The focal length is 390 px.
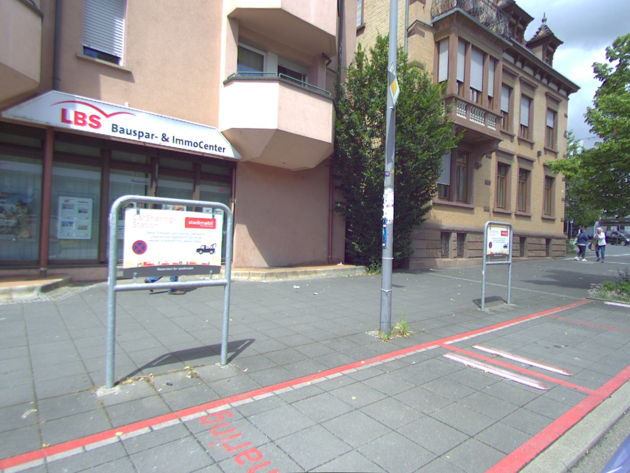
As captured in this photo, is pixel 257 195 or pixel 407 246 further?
pixel 407 246

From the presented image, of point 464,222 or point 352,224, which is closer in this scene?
point 352,224

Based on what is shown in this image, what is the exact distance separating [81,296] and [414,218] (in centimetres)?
893

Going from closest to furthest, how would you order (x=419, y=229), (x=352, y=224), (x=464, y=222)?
(x=352, y=224), (x=419, y=229), (x=464, y=222)

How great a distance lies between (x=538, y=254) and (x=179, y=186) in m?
16.9

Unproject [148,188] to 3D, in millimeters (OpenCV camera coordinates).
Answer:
(-3980, -1103, 9584)

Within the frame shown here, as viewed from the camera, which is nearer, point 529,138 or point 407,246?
point 407,246

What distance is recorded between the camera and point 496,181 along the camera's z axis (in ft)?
53.8

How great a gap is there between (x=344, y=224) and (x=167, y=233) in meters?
12.0

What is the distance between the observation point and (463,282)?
1033 centimetres

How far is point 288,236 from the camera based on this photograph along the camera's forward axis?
1157cm

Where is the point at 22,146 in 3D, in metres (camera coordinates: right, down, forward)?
(-5.64, -1.67, 7.86)

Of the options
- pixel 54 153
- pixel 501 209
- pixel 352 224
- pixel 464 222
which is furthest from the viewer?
pixel 501 209

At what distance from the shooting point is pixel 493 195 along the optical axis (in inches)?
644

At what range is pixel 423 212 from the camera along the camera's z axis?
40.9ft

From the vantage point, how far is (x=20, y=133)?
7632 millimetres

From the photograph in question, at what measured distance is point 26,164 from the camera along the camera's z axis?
790 centimetres

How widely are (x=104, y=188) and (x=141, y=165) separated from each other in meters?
0.94

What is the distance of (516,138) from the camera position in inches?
681

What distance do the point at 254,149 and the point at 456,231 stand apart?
8622 mm

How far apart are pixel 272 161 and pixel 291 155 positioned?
741mm

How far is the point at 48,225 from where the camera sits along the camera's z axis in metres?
7.72

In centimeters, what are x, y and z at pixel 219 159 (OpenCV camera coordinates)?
(-243, -190, 1017)
